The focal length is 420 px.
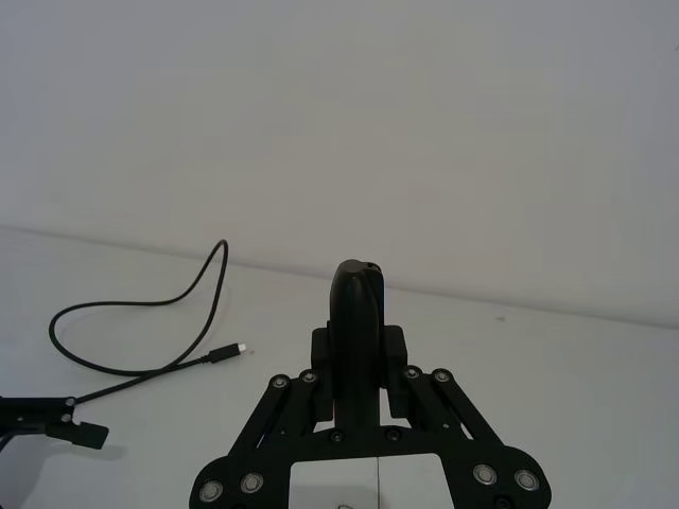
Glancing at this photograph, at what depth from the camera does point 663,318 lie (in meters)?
0.447

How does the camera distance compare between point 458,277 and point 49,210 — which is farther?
point 49,210

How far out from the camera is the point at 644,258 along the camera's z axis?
446 millimetres

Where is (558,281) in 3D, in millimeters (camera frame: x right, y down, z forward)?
(257, 32, 491)

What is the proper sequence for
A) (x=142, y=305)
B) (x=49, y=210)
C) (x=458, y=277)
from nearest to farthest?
(x=142, y=305) → (x=458, y=277) → (x=49, y=210)

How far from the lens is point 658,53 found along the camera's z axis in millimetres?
379

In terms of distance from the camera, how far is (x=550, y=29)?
40.2 cm

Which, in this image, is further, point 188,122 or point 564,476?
point 188,122

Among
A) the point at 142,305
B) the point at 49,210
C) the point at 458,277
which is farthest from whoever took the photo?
the point at 49,210

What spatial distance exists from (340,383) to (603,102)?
41.6 centimetres

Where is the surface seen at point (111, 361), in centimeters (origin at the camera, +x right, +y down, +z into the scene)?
(-20.1, 9.4, 36.3)

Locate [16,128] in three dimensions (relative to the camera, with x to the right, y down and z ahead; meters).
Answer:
(-0.460, -0.178, 0.584)

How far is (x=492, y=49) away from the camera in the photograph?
0.420 m

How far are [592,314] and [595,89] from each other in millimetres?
237

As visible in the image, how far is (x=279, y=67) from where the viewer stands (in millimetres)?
470

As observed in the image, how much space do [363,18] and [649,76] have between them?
0.929 ft

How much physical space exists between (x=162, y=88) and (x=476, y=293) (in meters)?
0.467

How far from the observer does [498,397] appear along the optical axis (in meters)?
0.331

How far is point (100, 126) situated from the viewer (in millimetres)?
553

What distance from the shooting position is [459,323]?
41.1 cm

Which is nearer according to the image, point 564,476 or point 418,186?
point 564,476

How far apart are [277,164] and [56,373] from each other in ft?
1.040

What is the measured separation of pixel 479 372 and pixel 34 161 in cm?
66.1
